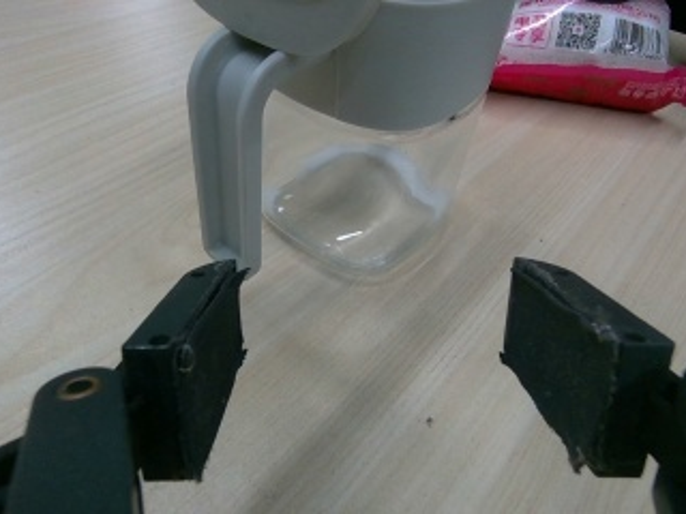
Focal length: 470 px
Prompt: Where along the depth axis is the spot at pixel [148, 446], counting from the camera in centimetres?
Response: 6.9

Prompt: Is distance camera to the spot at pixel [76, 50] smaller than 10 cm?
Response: No.

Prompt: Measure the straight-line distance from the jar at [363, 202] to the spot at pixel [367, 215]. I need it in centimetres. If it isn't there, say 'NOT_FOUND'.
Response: 0.9

